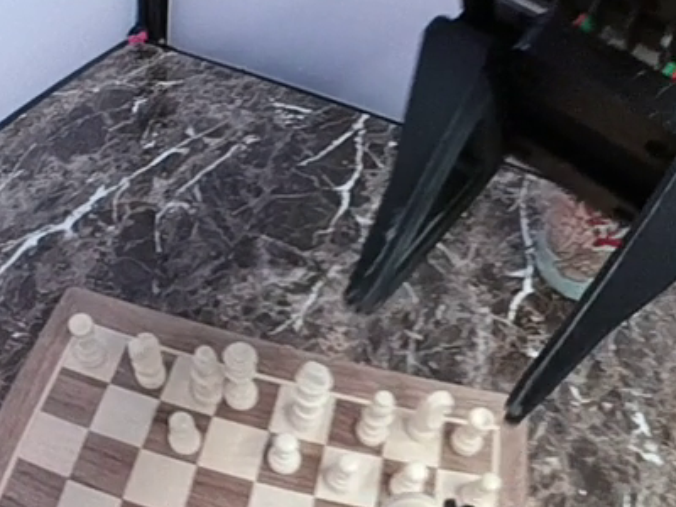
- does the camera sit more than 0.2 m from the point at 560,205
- yes
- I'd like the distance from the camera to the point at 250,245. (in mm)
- approx. 430 mm
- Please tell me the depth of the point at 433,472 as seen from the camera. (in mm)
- approx. 293 mm
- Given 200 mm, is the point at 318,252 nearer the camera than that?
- no
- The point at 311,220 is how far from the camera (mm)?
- approx. 458 mm
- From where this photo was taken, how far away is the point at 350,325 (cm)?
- approx. 39.2 cm
